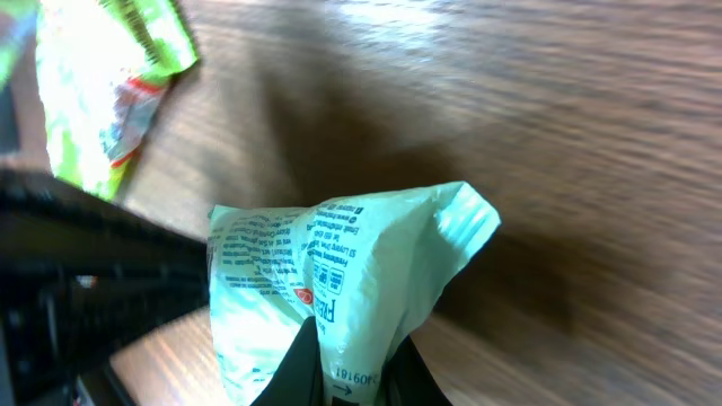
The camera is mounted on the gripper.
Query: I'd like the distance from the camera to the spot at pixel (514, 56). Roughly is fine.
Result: It's roughly 3 inches from the lens.
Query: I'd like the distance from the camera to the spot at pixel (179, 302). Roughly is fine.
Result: It's roughly 6 inches from the lens.
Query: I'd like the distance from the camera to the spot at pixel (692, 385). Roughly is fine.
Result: It's roughly 3 inches from the lens.
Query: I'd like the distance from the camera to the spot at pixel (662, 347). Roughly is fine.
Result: It's roughly 3 inches from the lens.
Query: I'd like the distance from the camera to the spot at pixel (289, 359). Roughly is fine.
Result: It's roughly 3 inches from the lens.
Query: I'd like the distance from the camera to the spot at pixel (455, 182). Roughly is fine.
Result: It's roughly 4 inches from the lens.
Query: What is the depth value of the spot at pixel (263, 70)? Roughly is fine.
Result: Roughly 5 inches from the viewpoint.
